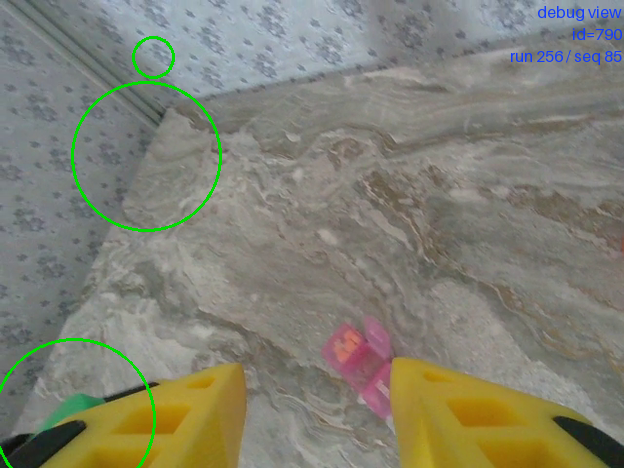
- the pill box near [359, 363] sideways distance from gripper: right: 4.2 centimeters
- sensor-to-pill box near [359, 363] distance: 34.9 centimeters
